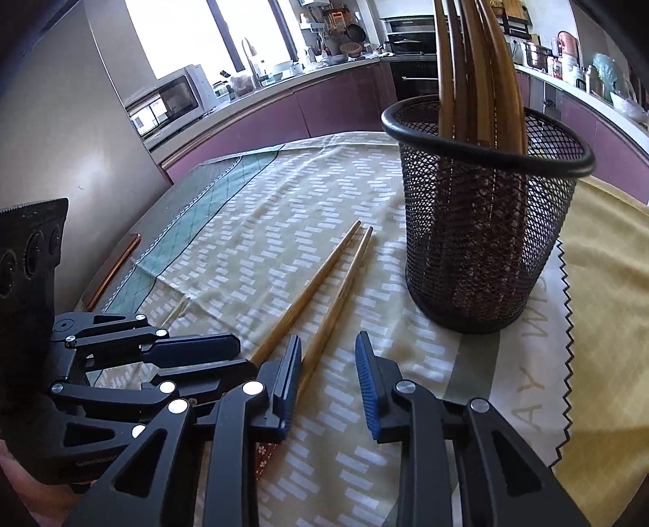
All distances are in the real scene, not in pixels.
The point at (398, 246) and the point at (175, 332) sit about 0.183 m from each other.
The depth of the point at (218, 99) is 0.817 m.
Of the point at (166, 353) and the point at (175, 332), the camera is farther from the point at (175, 332).
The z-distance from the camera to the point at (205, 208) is 0.296 m.
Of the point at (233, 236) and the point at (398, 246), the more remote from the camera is the point at (233, 236).
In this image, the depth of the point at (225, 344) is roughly 0.139 m.
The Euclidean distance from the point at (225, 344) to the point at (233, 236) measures 0.125 m.
